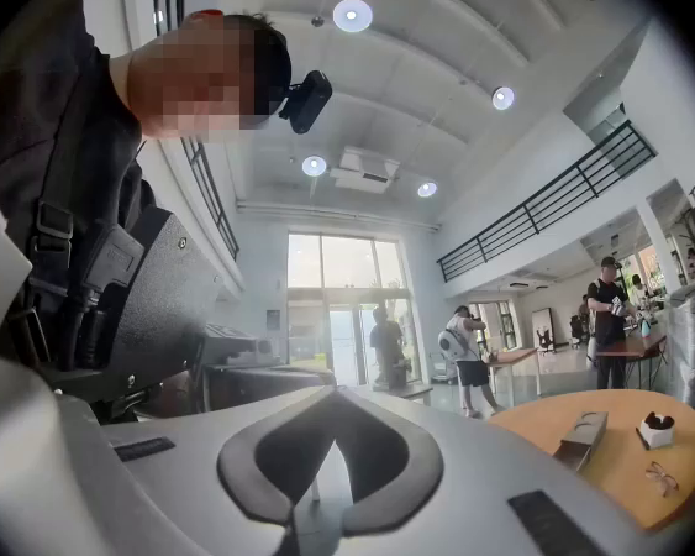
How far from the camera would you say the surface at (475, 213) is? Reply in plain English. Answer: In this image, the depth of the surface at (475, 213) is roughly 505 cm.
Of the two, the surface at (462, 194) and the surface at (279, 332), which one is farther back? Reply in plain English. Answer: Given the surface at (462, 194) and the surface at (279, 332), the farther one from the lens is the surface at (462, 194).
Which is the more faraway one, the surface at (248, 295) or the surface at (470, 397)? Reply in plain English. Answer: Given the surface at (248, 295) and the surface at (470, 397), the farther one from the lens is the surface at (248, 295).
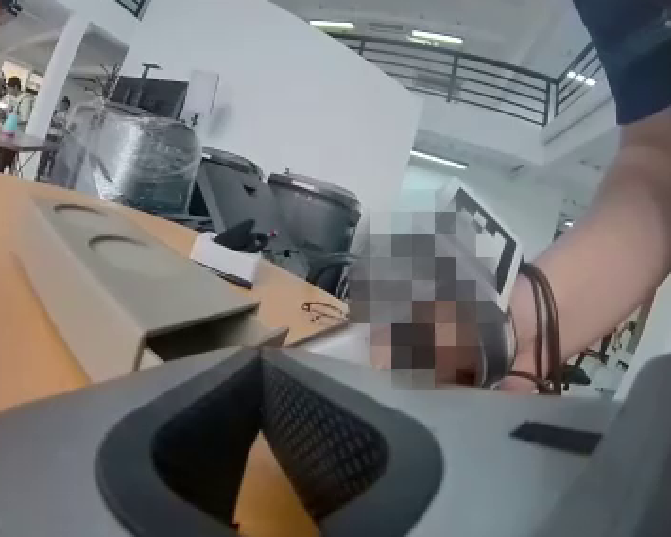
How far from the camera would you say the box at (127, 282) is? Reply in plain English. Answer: In this image, the depth of the box at (127, 282) is roughly 17 cm.
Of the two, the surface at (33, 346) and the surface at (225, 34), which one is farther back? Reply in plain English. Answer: Given the surface at (33, 346) and the surface at (225, 34), the farther one from the lens is the surface at (225, 34).
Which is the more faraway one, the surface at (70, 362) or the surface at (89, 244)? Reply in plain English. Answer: Given the surface at (70, 362) and the surface at (89, 244), the farther one from the lens is the surface at (89, 244).
